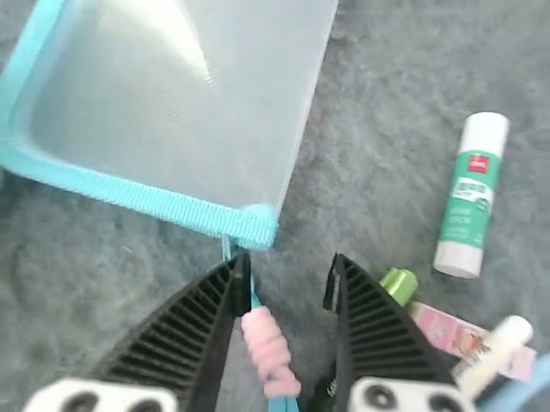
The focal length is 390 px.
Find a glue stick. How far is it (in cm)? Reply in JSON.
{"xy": [468, 196], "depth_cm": 18.4}
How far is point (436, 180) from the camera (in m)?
0.201
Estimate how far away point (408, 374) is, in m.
0.082
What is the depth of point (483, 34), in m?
0.224
